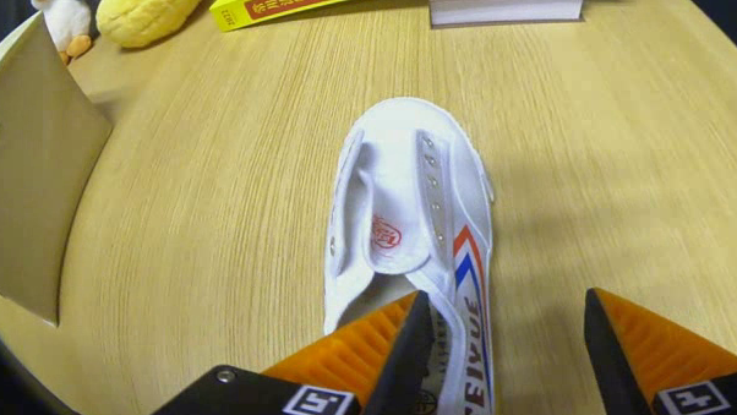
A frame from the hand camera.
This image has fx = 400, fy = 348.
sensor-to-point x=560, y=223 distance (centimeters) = 21.0
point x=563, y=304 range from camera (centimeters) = 18.5
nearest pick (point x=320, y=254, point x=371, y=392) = point x=371, y=392
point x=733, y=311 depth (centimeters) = 14.5
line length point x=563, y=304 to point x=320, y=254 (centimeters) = 13.9
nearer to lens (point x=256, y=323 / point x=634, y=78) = point x=256, y=323
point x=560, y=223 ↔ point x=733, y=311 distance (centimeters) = 12.1
